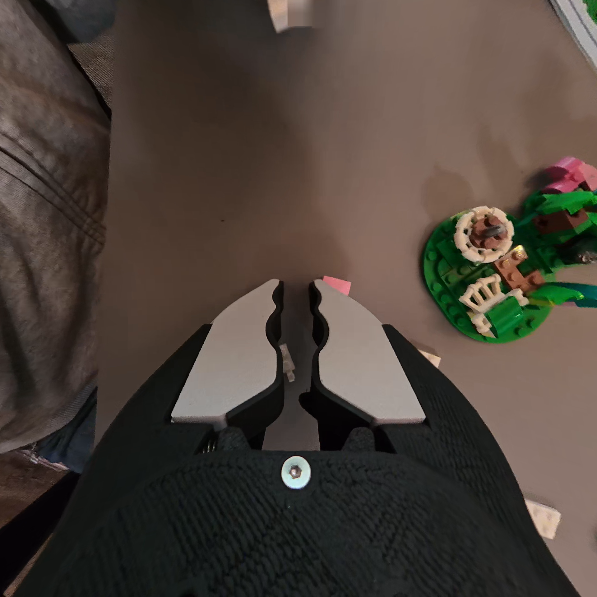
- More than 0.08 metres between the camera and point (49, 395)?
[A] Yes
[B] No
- A
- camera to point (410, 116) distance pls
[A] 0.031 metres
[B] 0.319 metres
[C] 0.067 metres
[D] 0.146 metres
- D
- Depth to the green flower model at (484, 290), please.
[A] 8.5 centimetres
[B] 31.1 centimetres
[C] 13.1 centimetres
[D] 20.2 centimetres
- C
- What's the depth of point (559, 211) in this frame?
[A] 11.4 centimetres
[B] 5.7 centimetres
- A
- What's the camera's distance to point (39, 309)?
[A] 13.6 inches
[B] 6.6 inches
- B
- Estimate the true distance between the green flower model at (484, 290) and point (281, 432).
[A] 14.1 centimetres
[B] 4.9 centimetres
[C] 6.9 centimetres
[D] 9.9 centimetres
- A
